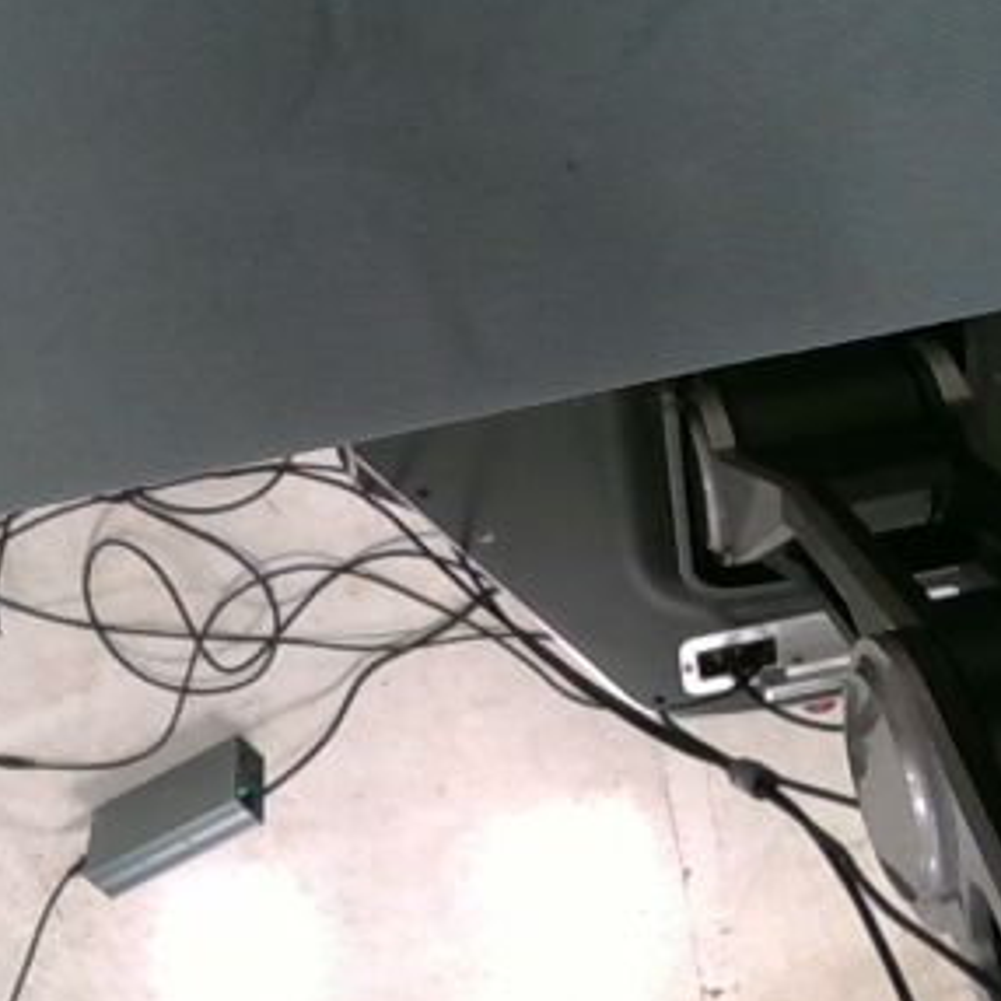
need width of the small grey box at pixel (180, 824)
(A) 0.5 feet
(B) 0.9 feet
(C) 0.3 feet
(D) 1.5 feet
C
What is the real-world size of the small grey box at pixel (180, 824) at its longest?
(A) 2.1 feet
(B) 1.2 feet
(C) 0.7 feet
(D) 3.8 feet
C
